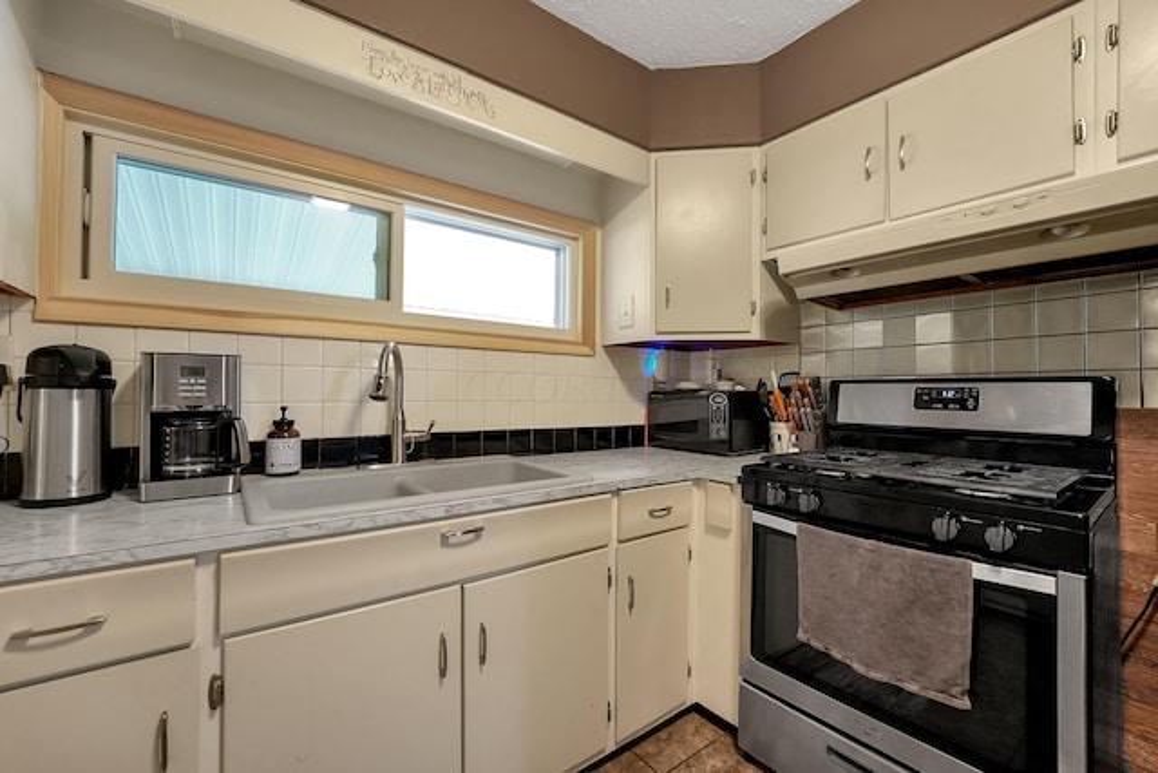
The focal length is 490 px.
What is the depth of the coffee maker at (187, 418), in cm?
118.3
